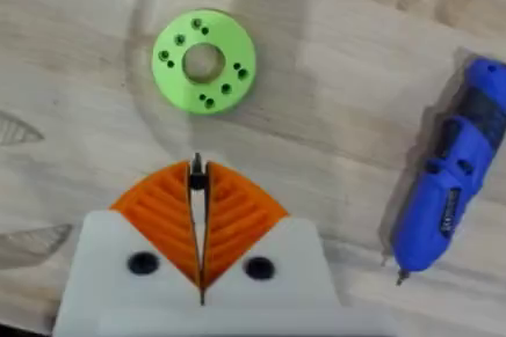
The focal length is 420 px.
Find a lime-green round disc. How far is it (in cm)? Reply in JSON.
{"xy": [202, 27], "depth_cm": 35.1}
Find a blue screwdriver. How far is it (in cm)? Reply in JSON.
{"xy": [472, 131], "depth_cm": 36.2}
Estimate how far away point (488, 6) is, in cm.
35.9
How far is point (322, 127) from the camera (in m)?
0.401
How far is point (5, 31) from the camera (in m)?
0.375
